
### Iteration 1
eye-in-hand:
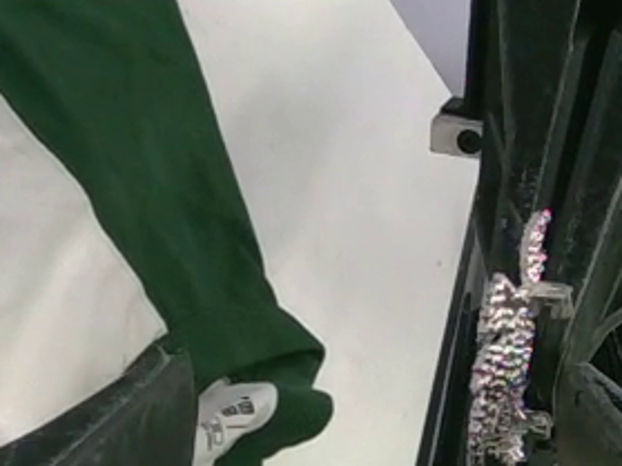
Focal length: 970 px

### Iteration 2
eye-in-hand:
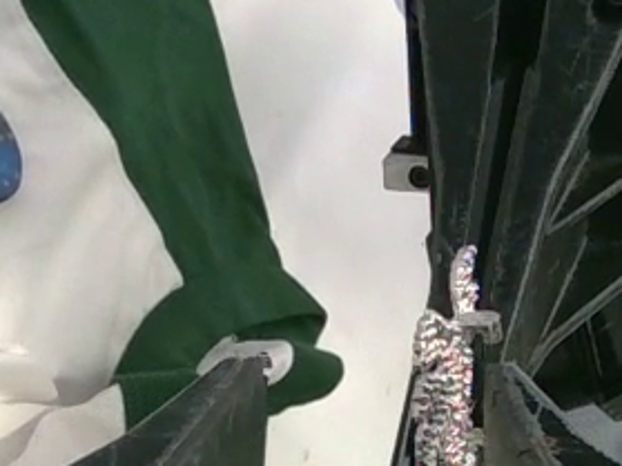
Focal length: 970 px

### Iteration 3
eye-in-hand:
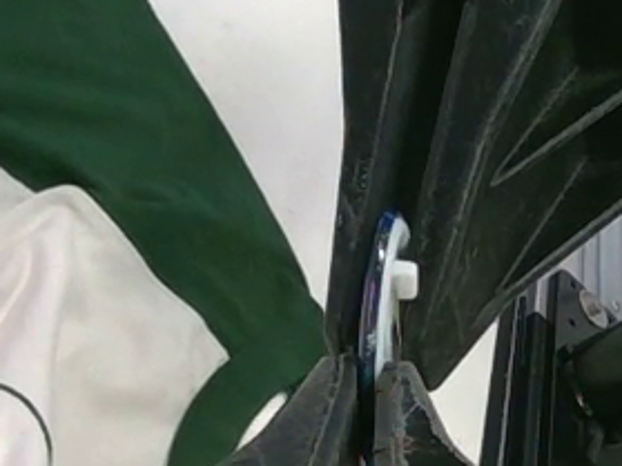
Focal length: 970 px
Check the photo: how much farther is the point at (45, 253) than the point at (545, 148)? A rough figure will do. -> 20 cm.
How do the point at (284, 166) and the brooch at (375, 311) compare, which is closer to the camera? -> The brooch at (375, 311).
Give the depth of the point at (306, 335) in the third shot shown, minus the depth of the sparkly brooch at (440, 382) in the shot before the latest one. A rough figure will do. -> 29 cm.
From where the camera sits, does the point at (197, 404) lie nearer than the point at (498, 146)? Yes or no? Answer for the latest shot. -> No.
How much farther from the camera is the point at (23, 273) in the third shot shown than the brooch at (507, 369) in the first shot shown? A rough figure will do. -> 21 cm.
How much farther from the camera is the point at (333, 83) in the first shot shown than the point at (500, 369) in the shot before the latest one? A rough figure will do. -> 43 cm.
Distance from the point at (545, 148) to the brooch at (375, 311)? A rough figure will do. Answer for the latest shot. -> 5 cm.
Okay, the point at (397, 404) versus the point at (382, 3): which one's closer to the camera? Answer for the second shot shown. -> The point at (397, 404).
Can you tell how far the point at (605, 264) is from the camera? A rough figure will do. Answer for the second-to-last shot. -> 22 cm.
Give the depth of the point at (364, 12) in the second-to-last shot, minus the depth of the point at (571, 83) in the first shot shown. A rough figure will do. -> 48 cm.
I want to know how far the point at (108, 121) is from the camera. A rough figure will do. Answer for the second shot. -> 35 cm.
